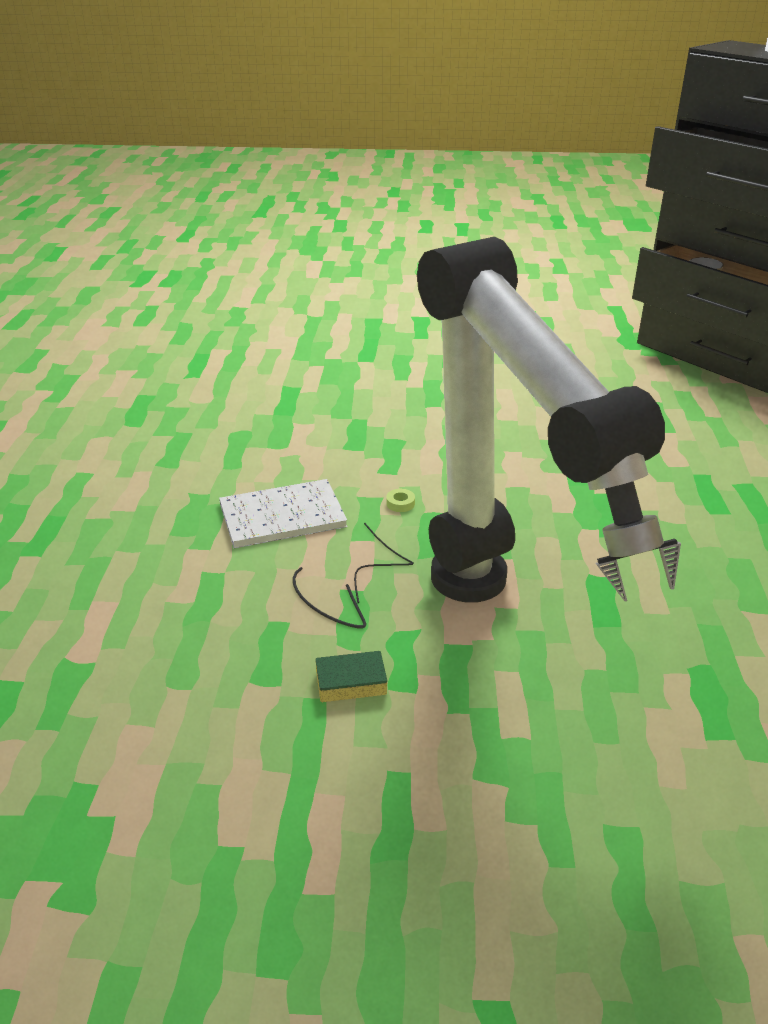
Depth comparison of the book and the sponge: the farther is the book.
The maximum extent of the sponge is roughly 0.11 m.
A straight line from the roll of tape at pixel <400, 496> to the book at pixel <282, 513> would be 0.26 m long.
